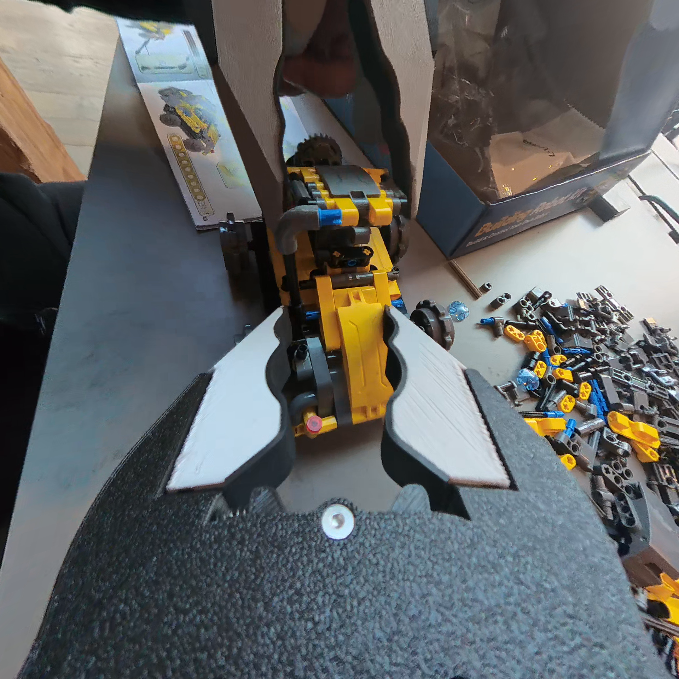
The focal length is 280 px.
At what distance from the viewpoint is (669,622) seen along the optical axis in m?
0.152

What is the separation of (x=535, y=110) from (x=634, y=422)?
26.5cm

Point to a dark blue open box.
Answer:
[533,220]

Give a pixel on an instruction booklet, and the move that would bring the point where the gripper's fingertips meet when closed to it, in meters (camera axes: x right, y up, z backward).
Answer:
(184,147), offset (-0.129, 0.146, -0.085)

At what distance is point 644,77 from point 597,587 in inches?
10.44

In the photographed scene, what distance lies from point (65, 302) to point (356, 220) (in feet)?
0.585

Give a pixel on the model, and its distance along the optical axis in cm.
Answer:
(352,257), 14.2 cm

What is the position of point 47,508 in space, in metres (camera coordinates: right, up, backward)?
(-0.132, -0.077, -0.129)

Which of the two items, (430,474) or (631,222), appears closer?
(430,474)

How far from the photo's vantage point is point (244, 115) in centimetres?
11.0

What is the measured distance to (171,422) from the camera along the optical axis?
0.075 metres

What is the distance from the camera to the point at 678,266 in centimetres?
30.9

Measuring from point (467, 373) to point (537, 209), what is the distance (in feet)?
0.754

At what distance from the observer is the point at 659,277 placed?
0.294 m

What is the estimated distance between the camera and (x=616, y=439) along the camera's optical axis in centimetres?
18.9

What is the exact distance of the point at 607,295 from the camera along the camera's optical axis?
254 mm

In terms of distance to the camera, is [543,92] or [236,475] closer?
[236,475]

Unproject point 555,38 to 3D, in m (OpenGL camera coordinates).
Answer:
(0.158, 0.221, -0.209)

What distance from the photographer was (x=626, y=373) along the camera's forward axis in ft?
0.720
